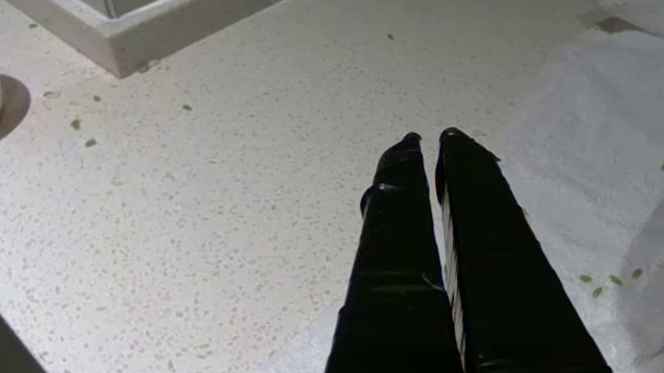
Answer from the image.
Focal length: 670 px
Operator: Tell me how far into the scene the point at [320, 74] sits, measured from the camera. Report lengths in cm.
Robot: 56.4
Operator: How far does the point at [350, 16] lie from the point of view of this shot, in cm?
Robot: 63.4
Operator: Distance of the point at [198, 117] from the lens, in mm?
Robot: 533
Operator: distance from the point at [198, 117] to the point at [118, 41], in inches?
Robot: 3.9
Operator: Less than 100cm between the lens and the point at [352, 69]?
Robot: Yes
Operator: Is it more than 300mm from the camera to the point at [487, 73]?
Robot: Yes
